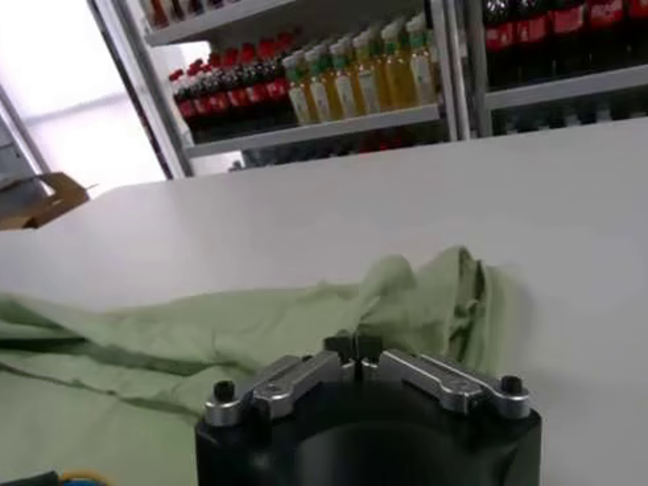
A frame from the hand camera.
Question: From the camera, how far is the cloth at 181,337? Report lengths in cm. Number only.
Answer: 35.2

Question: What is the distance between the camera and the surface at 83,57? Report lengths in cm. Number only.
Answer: 238.1

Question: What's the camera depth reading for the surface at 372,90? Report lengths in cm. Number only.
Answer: 116.4

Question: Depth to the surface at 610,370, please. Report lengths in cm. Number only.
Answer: 23.8

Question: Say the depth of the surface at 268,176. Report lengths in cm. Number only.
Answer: 71.9

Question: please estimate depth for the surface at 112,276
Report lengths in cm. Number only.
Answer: 55.6

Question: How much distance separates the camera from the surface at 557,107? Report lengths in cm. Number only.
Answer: 117.1

